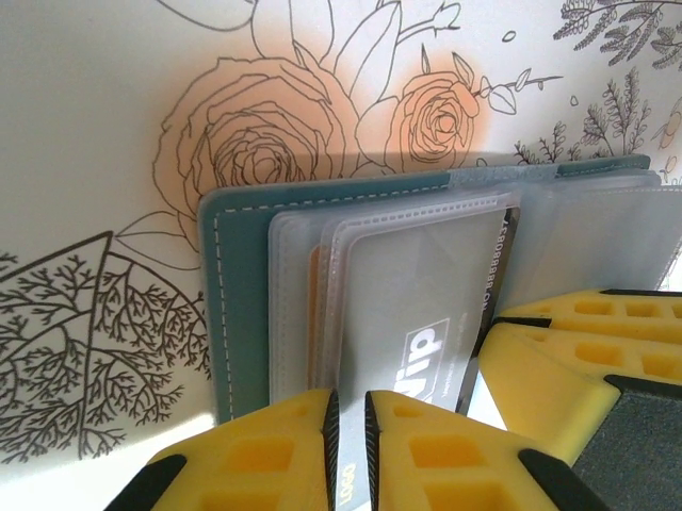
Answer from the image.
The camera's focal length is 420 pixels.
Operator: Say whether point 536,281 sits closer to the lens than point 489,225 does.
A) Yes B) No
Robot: B
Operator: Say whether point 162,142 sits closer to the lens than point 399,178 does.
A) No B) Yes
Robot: B
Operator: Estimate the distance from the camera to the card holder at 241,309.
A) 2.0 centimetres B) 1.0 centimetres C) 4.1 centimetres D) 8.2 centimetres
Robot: D
